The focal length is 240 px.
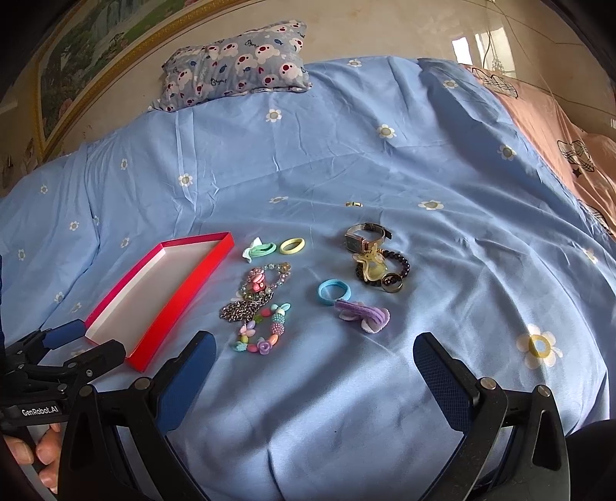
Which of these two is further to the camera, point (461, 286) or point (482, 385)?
point (461, 286)

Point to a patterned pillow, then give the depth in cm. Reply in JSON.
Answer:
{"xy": [235, 80], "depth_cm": 53.3}

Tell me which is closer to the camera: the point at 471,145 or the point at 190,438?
the point at 190,438

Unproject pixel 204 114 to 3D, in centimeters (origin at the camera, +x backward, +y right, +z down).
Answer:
(-58.8, -34.9, -47.9)

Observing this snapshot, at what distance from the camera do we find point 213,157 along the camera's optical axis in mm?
618

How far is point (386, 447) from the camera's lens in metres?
0.11

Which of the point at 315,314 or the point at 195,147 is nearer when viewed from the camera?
the point at 315,314

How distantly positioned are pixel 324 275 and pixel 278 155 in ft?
1.51

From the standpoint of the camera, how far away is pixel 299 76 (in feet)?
1.77

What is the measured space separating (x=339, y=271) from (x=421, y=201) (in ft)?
0.79

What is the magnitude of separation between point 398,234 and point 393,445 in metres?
0.26

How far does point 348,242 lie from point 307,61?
68.6 cm

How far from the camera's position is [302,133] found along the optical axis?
586 mm

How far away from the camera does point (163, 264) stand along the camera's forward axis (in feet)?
1.39

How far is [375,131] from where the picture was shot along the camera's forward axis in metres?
0.53

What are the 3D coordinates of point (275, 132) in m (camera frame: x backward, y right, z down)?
(-0.599, -0.110, -0.378)

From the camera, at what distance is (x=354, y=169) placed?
0.53 m

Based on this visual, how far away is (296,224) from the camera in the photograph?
0.40 m
